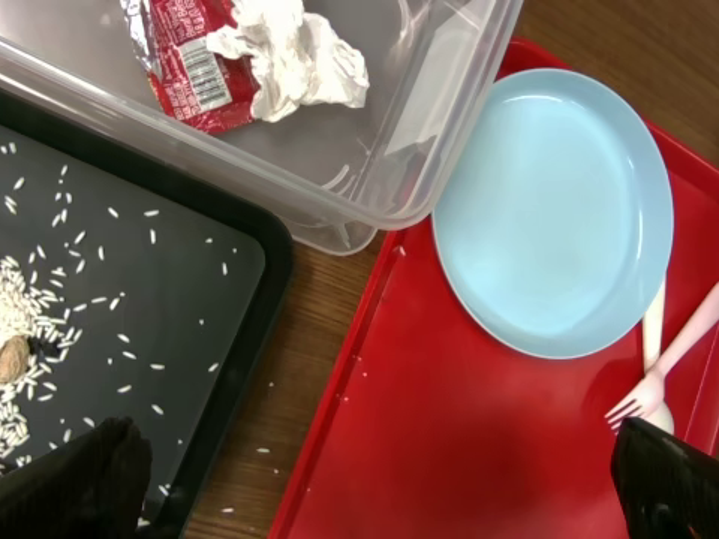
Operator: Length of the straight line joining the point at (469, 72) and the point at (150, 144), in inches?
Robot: Estimated: 5.6 inches.
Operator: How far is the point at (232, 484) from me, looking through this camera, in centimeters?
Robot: Estimated at 26.5 centimeters.
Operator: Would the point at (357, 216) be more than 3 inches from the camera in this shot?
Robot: Yes
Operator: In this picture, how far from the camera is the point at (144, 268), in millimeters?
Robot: I'd say 252 millimeters.
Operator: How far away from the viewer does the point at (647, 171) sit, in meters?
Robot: Close to 0.329 meters.
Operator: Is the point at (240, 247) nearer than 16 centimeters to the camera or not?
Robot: No
